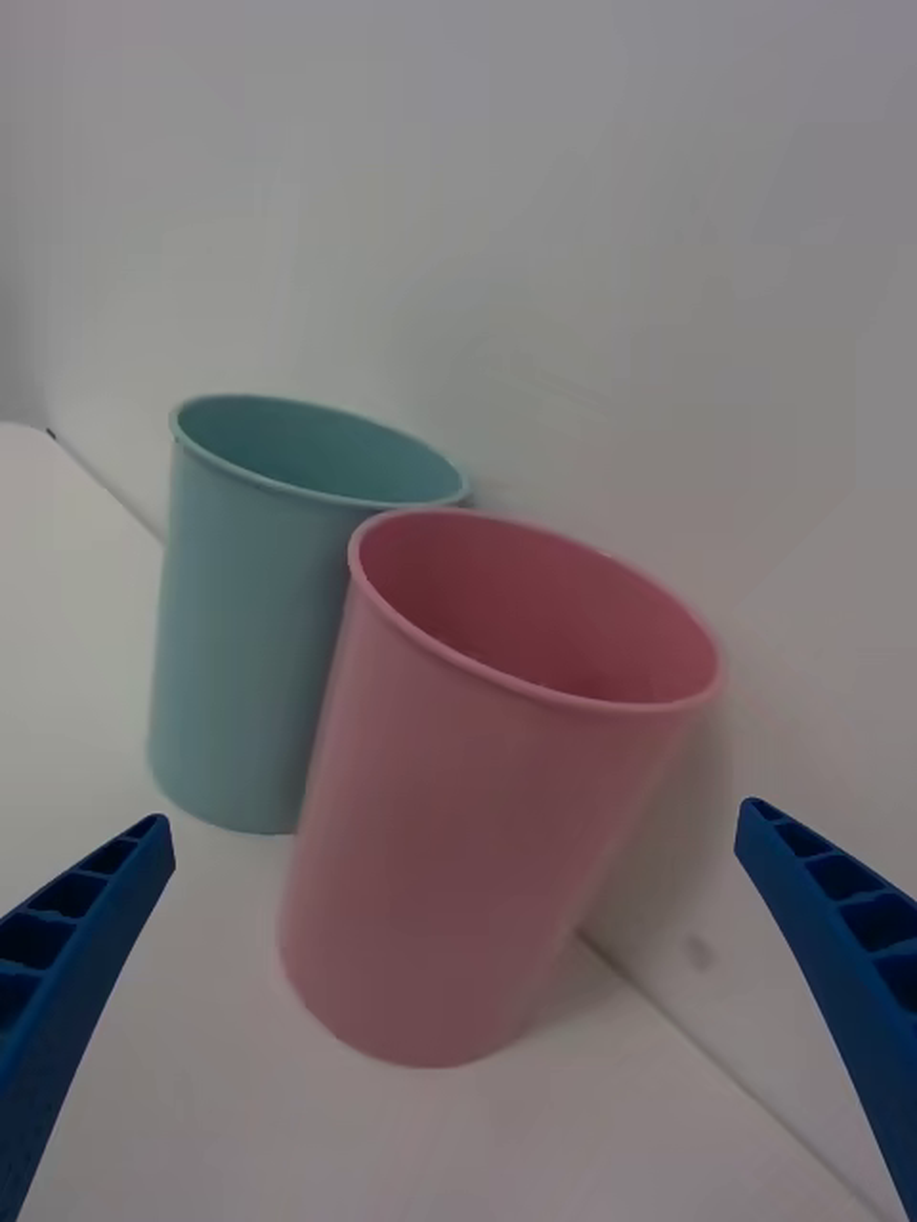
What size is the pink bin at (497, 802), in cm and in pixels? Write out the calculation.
True size: about 26.5 cm
Edge pixels: (450, 1067), (549, 533)
Size in the image = sqrt((549 - 450)^2 + (1067 - 533)^2) = 543 px
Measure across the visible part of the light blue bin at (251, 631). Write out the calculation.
True size: about 25.6 cm
Edge pixels: (152, 775), (343, 411)
Size in the image = sqrt((343 - 152)^2 + (775 - 411)^2) = 411 px
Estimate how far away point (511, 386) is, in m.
0.427
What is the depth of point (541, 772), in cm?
27.0
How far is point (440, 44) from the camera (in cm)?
42.4
